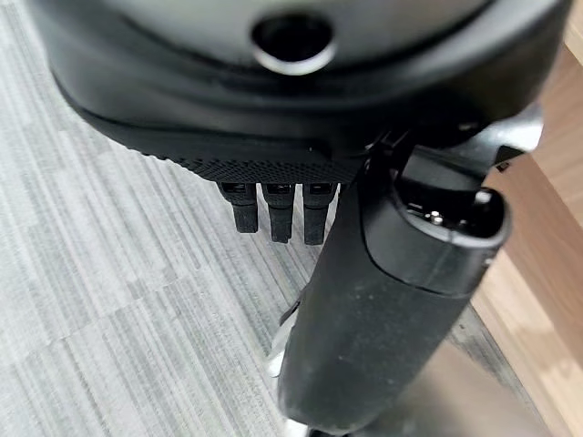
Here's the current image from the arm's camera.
Seen from the camera, the surface at [12, 72] lies at a depth of 65.4 centimetres.
The surface at [97, 348] has a depth from the camera of 54.6 centimetres.
Relative to the camera, the surface at [46, 129] sits at a depth of 63.3 centimetres.
By my estimate, the surface at [77, 79] is 4.8 centimetres from the camera.
